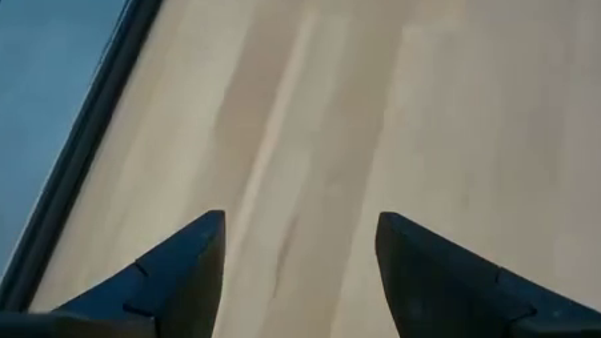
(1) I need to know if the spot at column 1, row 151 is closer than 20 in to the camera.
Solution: no
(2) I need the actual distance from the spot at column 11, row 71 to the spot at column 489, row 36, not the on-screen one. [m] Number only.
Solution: 1.513
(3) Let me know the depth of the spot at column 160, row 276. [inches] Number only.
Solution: 2.7
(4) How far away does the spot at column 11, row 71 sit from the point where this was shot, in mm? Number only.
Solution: 1362
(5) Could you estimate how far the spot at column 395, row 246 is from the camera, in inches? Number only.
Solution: 3.8
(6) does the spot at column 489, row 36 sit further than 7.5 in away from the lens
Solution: yes
